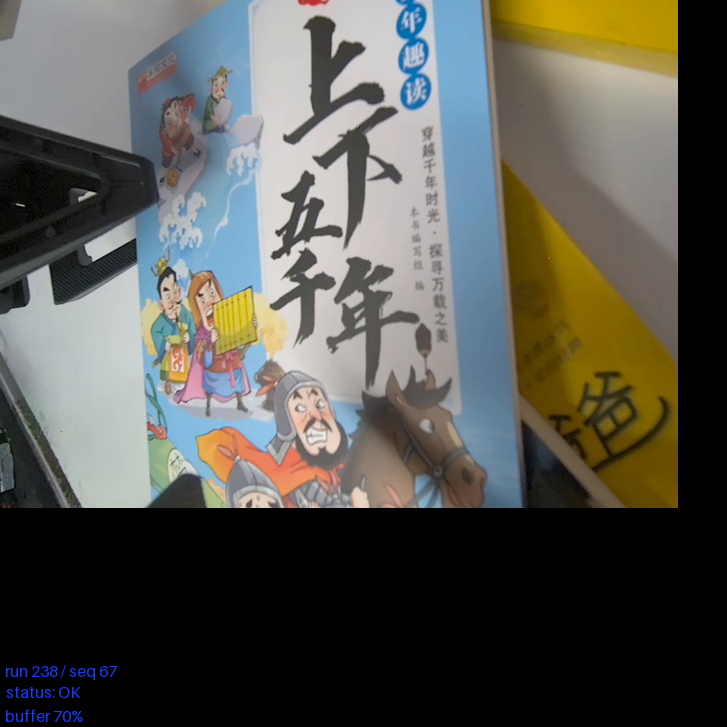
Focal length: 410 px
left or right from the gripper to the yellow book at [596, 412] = Right.
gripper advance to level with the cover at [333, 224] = 2 inches.
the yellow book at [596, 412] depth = 4 inches.
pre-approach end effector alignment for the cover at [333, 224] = Left by 0 inches, up by 2 inches.
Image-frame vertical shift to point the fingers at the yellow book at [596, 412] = Up.
